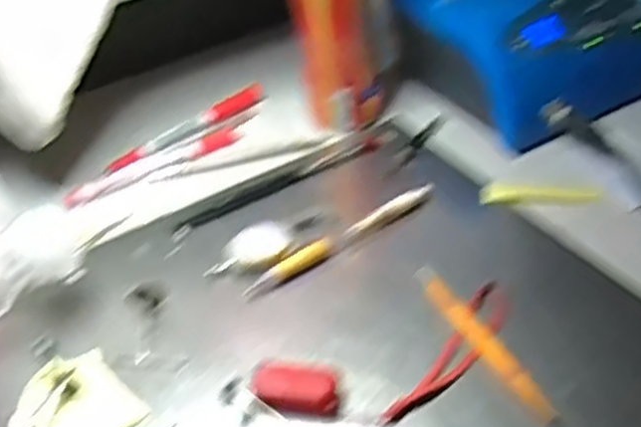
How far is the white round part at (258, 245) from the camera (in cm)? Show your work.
Edge pixels: (225, 259), (290, 227)
True size across the view ~ 4.7 cm
Size in pixels = sqrt((290 - 225)**2 + (259 - 227)**2) = 72 px
Focal length ~ 770 px
Distance = focal length * true size / size in pixels = 770 * 4.7 / 72 = 50.3 cm
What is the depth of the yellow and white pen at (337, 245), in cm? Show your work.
Edge pixels: (245, 292), (433, 186)
True size across the view ~ 14.0 cm
Size in pixels = sqrt((433 - 245)**2 + (292 - 186)**2) = 216 px
Distance = focal length * true size / size in pixels = 770 * 14.0 / 216 = 49.9 cm
